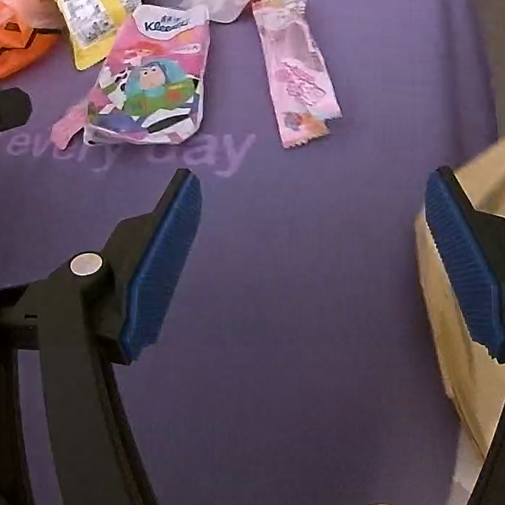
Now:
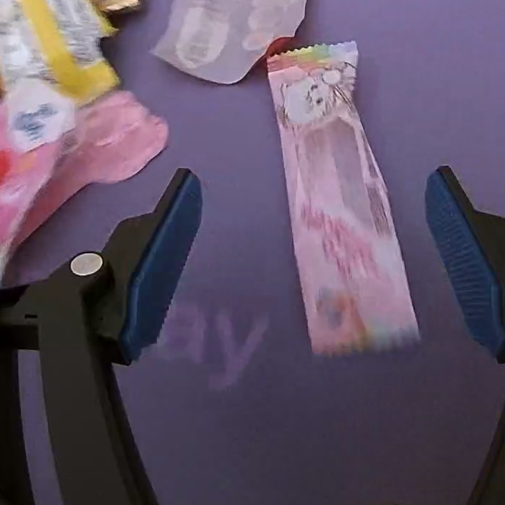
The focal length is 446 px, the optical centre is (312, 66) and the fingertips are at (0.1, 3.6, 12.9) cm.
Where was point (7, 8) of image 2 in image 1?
out of view
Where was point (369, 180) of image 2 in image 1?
[311, 49]
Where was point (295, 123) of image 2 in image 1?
[270, 30]
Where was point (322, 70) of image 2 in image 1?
[285, 4]
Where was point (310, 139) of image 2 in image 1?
[278, 36]
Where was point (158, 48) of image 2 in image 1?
[180, 6]
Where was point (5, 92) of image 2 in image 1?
[72, 35]
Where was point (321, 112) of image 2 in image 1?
[284, 21]
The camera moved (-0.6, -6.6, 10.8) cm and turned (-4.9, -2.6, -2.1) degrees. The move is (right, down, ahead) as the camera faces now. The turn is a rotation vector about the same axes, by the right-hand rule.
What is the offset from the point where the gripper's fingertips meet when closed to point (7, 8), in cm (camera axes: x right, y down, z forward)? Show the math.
Match in image 1: out of view, so can't triangulate
Depth: about 18.8 cm
Right of the camera: about -15.7 cm
Down from the camera: about -3.0 cm
From the fingertips = (right, down, depth) - fingertips = (-15.7, -3.0, 18.8) - (0.1, 3.6, 12.9) = (-15.8, -6.6, 5.9) cm
Between the fingers? no
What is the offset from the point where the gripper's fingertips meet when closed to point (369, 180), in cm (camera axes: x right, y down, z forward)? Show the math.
Match in image 1: (311, 49)
Lens distortion: small
Without the rotation = (311, 49) rotated by (4.9, 2.6, 2.1) degrees = (333, 11)
Disparity in y = 11 - 180 = -169 px
Pixels from centre = 11 - 66 = -55 px
Depth = (focal length * move down - pixels from centre * move ahead) / disparity = (446 * (-6.6) - (-55) * 10.8) / (-169) = (-2943.6 - (-594)) / (-169) = -2349.6 / (-169) = 13.9 cm
Right of the camera = (x - centre x) * depth / focal length = (369 - 312) * 13.9 / 446 = 1.8 cm
Down from the camera = (y - centre y) * depth / focal length = (180 - 66) * 13.9 / 446 = 3.6 cm
From the fingertips = (right, down, depth) - fingertips = (1.8, 3.6, 13.9) - (0.1, 3.6, 12.9) = (1.7, 0.0, 1.0) cm
Between the fingers? maybe
